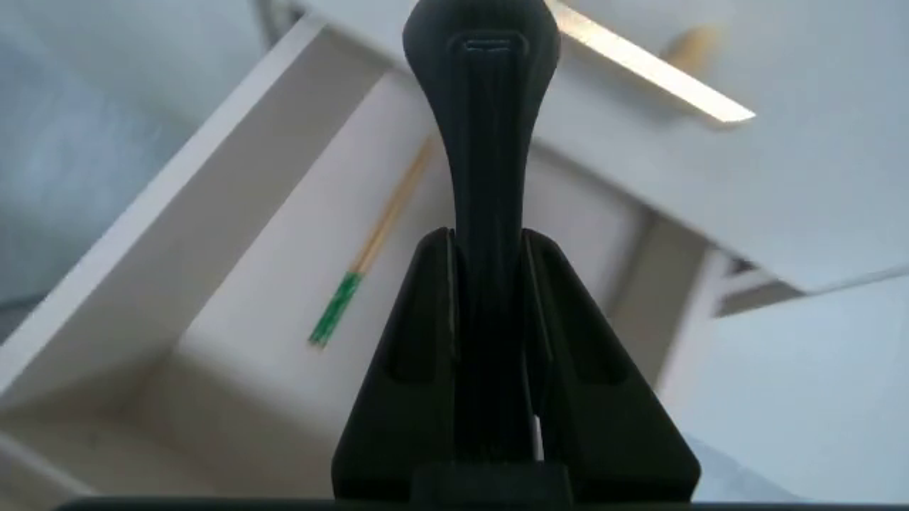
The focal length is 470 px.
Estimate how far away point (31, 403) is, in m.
0.270
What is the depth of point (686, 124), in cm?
19.0
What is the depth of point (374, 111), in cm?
48.2
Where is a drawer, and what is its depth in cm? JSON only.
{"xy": [169, 243], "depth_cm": 30.8}
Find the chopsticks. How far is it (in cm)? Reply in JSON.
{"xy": [361, 263], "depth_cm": 44.3}
